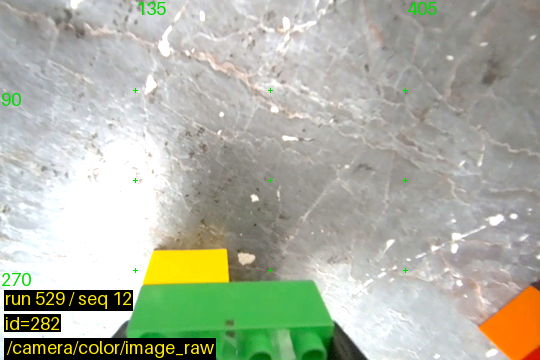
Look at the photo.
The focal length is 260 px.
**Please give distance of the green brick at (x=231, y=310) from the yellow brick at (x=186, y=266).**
2.3 centimeters

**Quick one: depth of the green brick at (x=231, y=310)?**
9.5 centimeters

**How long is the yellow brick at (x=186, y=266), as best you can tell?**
3.1 centimeters

